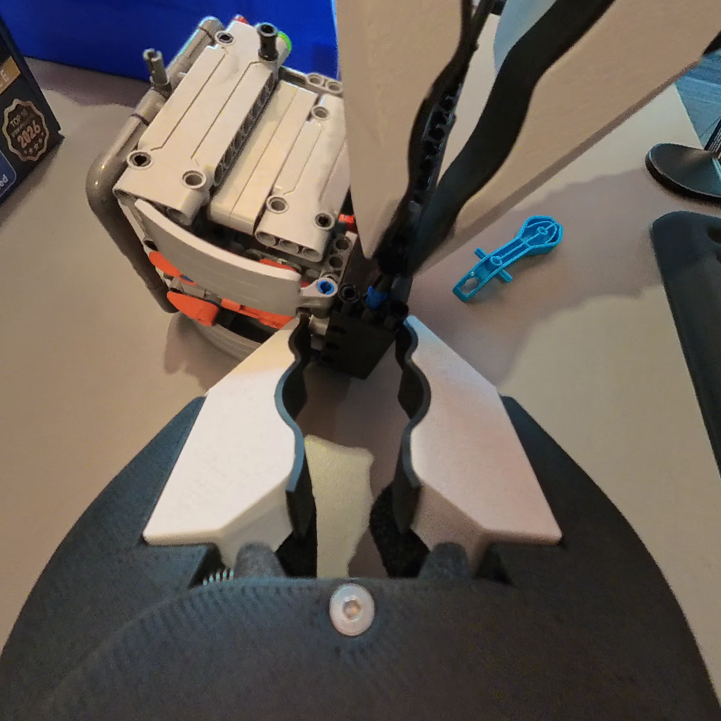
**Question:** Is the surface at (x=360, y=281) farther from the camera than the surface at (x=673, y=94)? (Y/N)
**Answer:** N

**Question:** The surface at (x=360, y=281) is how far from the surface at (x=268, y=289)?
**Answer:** 3 cm

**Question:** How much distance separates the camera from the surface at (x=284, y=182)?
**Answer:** 12 cm

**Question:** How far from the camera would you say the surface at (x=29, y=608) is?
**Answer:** 5 cm

